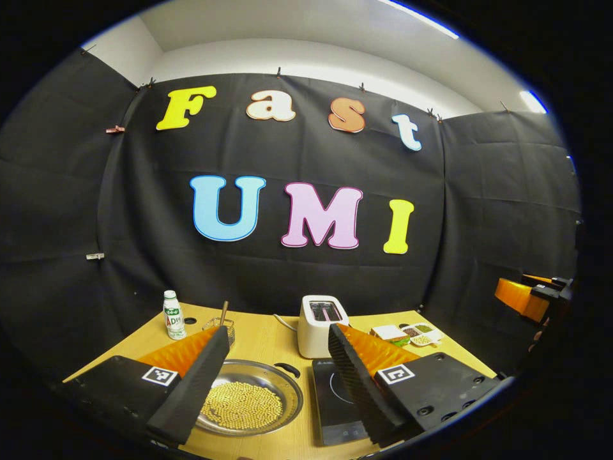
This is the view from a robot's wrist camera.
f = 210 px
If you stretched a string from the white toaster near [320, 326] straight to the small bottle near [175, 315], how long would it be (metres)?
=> 0.437 metres
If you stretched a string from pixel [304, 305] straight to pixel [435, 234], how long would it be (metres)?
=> 0.865 metres
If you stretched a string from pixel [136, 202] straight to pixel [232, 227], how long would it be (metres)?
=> 0.509 metres
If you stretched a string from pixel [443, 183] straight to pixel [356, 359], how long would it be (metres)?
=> 1.271 metres
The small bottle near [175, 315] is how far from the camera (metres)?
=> 0.478 metres
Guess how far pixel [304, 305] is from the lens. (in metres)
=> 0.617 metres
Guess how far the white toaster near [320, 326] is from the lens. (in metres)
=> 0.490 metres
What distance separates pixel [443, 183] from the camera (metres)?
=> 0.996 metres
